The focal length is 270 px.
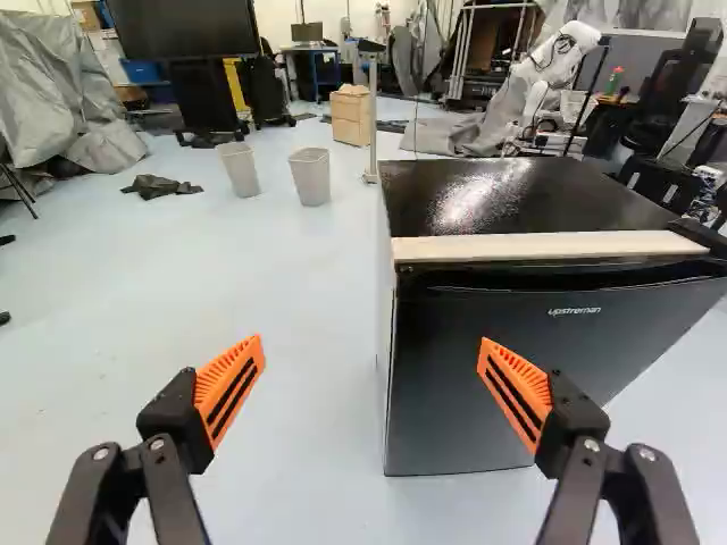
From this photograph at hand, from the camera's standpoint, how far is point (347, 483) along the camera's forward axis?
2.722ft

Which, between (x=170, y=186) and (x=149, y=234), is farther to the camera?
(x=170, y=186)

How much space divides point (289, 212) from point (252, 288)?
92.0 centimetres

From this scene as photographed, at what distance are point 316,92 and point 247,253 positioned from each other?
6165 millimetres

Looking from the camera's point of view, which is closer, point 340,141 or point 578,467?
point 578,467

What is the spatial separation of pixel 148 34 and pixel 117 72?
1520 millimetres

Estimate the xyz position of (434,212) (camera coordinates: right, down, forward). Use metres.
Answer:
(0.095, -0.116, 0.437)

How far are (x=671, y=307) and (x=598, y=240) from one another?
5.54 inches

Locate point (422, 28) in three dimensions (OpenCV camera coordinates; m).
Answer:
(1.160, -6.441, 6.680)

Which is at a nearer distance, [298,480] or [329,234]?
[298,480]

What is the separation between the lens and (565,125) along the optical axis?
207.1 centimetres

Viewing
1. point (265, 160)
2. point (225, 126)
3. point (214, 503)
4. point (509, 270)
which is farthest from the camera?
point (225, 126)

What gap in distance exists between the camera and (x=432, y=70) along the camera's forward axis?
278.25 inches

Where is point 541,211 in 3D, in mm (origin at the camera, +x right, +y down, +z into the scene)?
(267, -118, 435)

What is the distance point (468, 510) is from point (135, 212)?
2.978 metres

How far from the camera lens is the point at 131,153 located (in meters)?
3.205

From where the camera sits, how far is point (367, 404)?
40.01 inches

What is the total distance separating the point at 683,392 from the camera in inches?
40.80

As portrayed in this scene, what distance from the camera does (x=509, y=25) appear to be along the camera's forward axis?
3.964m

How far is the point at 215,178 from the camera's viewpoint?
2.774m

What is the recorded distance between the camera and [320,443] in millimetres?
915

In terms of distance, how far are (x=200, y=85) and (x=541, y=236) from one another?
449.9 centimetres

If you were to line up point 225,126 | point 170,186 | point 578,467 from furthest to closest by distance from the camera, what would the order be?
point 225,126, point 170,186, point 578,467
